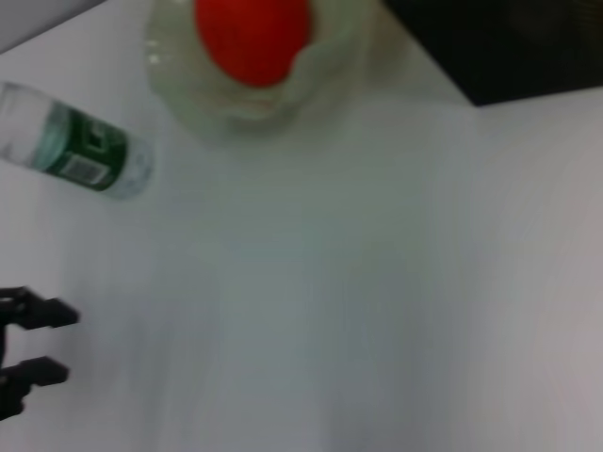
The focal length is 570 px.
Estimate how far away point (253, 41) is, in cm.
39.2
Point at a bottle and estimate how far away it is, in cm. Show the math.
Position in the image: (51, 138)
Opposite edges: (59, 177), (81, 112)
Size in pixels = √((81 - 59)² + (177 - 112)²) = 69 px
True size ≈ 5.4 cm
Depth = focal length × true size / size in pixels = 570 × 5.4 / 69 = 44.6 cm
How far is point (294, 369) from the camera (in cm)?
35.9
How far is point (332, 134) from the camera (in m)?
0.388
